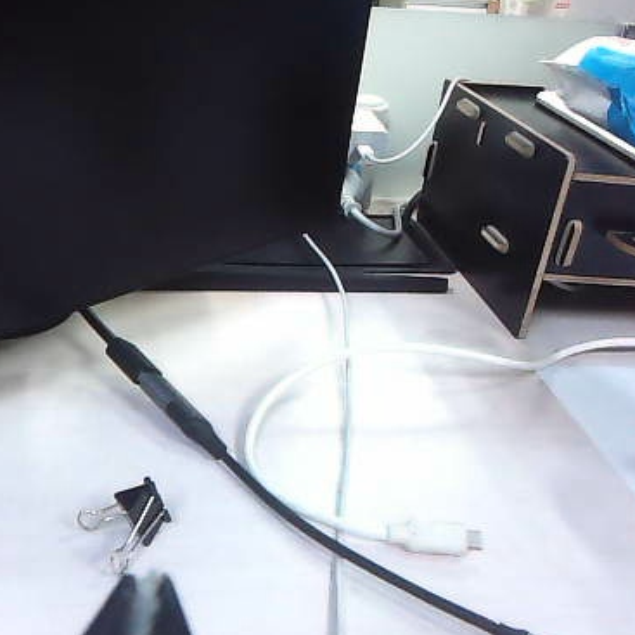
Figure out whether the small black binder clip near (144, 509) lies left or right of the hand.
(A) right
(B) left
B
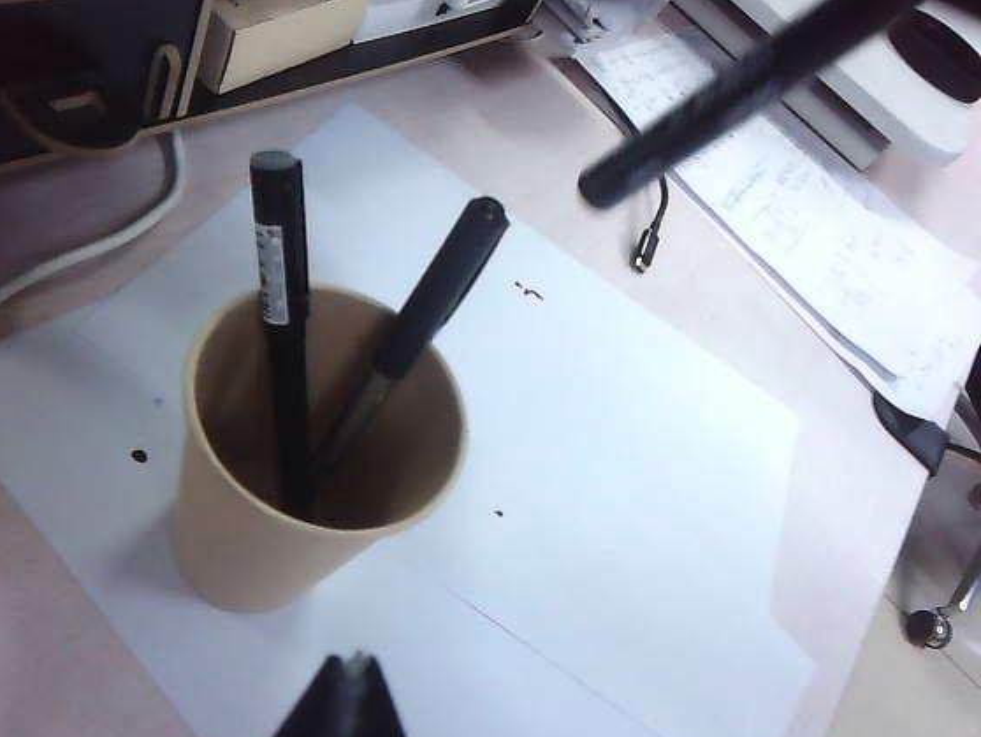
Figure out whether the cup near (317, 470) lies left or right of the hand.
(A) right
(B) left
B
